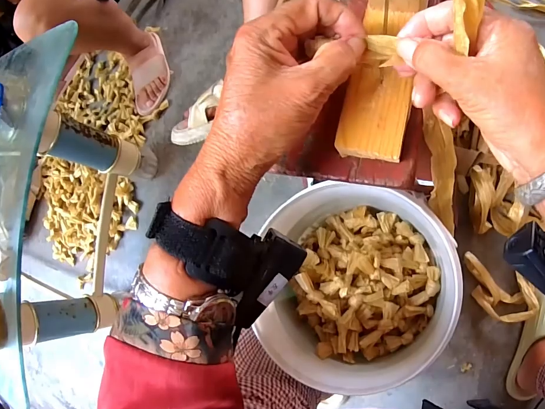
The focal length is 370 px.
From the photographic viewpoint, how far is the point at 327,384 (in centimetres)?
40.6

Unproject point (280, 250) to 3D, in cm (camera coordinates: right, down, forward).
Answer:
(0.5, 3.0, 24.2)

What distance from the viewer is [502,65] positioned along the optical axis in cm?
15.1

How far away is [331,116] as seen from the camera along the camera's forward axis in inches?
10.43

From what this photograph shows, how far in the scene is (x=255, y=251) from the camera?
237 mm

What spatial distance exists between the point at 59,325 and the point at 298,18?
2.263 ft

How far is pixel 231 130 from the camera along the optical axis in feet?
0.642

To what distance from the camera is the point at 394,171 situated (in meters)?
0.244

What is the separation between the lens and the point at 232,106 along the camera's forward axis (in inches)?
7.65

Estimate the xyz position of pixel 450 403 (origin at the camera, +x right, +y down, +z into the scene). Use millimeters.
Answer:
(317, 376, 550)

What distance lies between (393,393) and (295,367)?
29.6cm

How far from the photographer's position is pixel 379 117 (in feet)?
0.765

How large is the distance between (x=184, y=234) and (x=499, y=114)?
0.586 feet

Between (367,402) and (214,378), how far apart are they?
528 mm

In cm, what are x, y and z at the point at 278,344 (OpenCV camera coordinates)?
(0.2, 18.3, 45.8)

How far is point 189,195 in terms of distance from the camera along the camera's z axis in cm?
20.4
